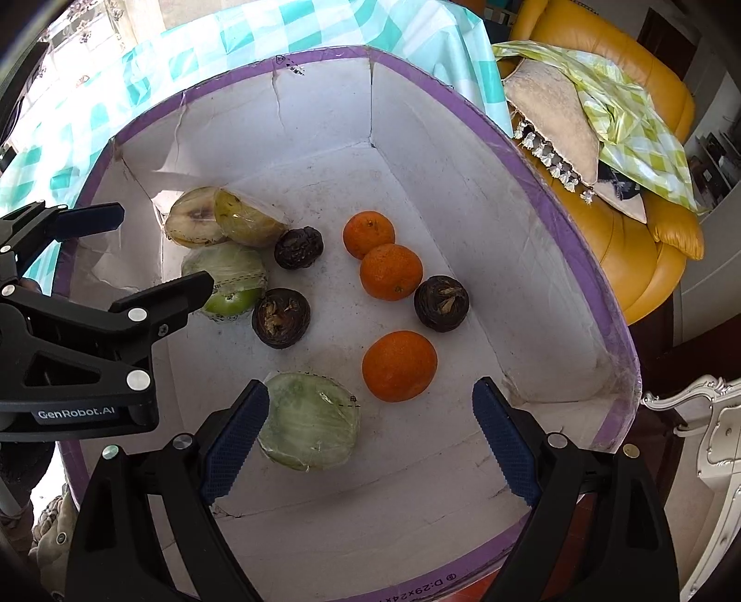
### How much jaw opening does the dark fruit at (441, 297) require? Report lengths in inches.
~1.5 inches.

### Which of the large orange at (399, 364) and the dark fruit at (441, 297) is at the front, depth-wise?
The large orange.

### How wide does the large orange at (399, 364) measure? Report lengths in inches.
~1.7 inches.

